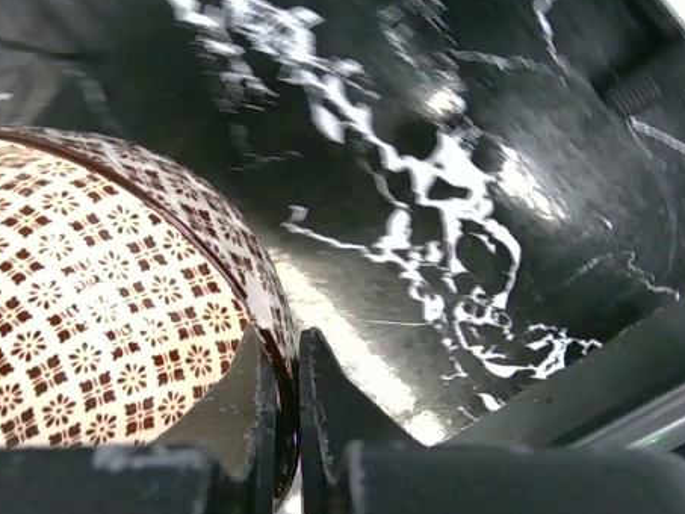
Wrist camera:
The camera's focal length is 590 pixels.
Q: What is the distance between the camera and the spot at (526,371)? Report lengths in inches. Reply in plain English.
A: The estimated depth of the spot at (526,371) from the camera is 10.1 inches.
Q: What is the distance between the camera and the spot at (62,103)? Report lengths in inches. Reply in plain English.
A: The estimated depth of the spot at (62,103) from the camera is 10.4 inches.
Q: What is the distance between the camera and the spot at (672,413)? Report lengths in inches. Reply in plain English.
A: The estimated depth of the spot at (672,413) from the camera is 10.0 inches.
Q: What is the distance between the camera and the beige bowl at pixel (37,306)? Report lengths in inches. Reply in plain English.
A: The estimated depth of the beige bowl at pixel (37,306) from the camera is 7.1 inches.
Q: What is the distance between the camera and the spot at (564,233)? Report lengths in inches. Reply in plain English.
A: The estimated depth of the spot at (564,233) from the camera is 9.4 inches.
